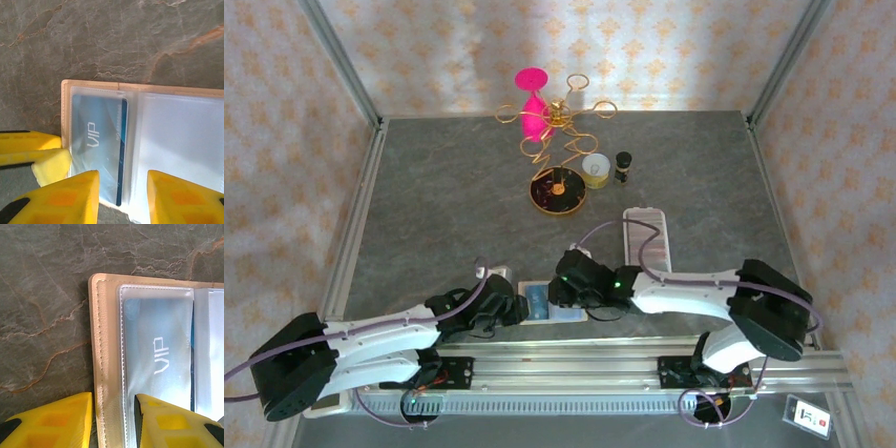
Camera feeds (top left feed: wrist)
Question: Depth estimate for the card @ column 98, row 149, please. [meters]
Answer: approx. 0.149 m

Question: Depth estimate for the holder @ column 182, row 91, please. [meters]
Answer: approx. 0.116 m

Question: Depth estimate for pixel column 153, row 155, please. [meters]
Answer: approx. 0.123 m

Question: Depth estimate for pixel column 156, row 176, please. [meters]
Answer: approx. 0.081 m

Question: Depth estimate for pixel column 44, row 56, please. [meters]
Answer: approx. 0.192 m

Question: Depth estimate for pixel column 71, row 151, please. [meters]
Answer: approx. 0.167 m

